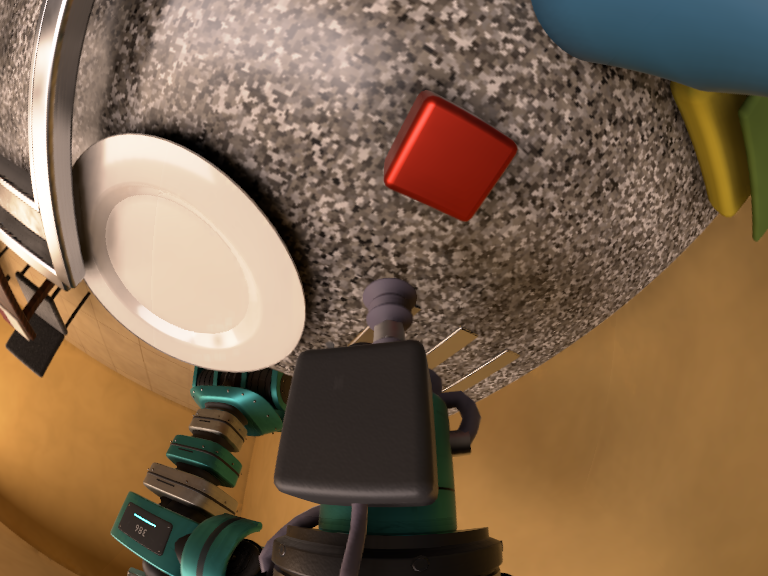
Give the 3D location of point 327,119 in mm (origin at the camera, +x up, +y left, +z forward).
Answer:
(90, 30, 139)

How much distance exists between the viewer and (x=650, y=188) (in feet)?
0.487

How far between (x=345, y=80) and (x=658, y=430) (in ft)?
1.976

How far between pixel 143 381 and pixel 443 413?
3998mm

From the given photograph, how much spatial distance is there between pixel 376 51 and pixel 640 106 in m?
0.166

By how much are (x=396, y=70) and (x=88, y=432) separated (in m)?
4.272

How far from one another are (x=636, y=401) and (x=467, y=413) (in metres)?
0.517

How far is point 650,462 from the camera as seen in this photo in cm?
27.8

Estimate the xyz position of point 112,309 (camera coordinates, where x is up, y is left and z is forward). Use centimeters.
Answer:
(-2.4, 30.0, 22.9)

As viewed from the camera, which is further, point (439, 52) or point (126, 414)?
point (126, 414)

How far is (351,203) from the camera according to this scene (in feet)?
0.575

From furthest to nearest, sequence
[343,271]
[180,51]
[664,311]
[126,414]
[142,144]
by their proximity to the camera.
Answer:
[126,414]
[664,311]
[343,271]
[142,144]
[180,51]

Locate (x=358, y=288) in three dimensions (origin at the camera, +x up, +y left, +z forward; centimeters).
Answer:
(0.0, 1.9, 22.4)

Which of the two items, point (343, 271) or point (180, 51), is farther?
point (343, 271)

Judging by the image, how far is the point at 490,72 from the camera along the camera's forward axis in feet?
0.386

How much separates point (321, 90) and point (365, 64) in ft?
0.087

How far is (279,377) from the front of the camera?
610mm

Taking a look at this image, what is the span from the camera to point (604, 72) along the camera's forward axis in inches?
4.09

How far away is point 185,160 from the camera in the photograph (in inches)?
5.24

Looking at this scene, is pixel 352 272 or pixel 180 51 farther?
pixel 352 272

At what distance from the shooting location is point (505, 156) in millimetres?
118

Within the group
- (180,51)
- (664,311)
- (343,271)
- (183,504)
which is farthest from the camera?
(664,311)

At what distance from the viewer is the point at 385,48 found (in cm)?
11.3
